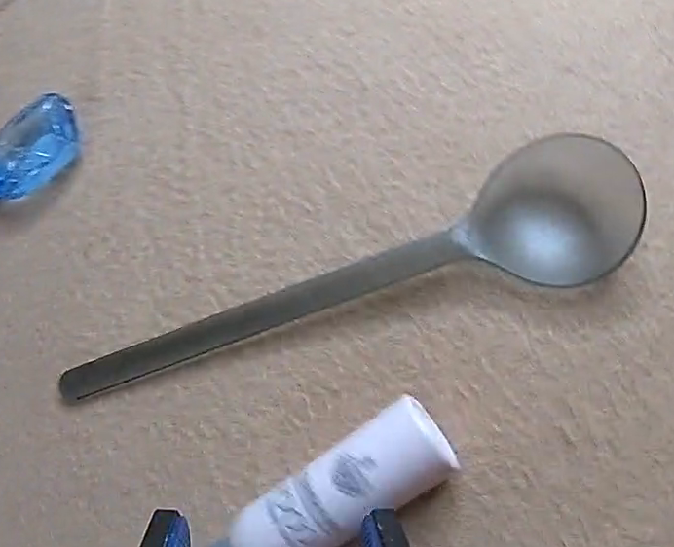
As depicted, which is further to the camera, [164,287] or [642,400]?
[164,287]

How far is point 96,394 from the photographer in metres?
0.162

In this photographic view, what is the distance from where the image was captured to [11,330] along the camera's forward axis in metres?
0.177

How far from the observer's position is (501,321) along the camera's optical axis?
14.0cm

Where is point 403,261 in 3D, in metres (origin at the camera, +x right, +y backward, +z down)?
(0.016, -0.146, -0.003)

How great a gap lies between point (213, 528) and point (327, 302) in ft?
0.218

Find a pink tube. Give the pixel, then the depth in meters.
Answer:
(338, 491), 0.121 meters

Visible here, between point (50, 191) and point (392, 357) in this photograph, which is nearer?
point (392, 357)

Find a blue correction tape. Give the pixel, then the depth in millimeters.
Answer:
[26,159], 180 millimeters

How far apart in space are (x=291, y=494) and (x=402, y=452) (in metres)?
0.027

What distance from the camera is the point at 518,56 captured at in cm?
15.5

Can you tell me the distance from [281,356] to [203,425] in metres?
0.028

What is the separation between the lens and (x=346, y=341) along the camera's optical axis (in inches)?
5.82

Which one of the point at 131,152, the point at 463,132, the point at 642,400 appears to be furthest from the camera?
the point at 131,152

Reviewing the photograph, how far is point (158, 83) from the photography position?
7.24 inches

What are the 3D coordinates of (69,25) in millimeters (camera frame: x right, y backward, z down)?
(-100, -205, -101)

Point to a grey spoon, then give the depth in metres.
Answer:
[367,272], 0.148 metres

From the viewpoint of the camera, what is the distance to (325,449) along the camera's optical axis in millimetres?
143

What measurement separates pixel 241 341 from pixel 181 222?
1.58 inches

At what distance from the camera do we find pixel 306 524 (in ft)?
0.396
